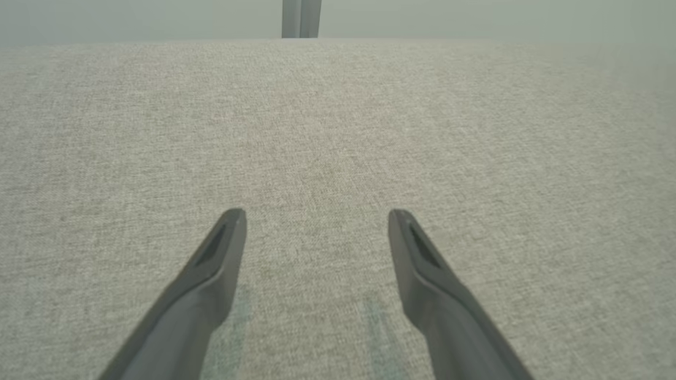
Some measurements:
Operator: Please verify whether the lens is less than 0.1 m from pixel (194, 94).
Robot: No
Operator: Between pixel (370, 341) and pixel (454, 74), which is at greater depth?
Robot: Pixel (454, 74)
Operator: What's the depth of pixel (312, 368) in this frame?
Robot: 0.106 m
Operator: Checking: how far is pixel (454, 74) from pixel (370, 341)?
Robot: 0.225 m
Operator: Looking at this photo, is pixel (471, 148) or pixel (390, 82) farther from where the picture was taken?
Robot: Pixel (390, 82)
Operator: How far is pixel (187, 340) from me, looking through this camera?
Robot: 0.067 m
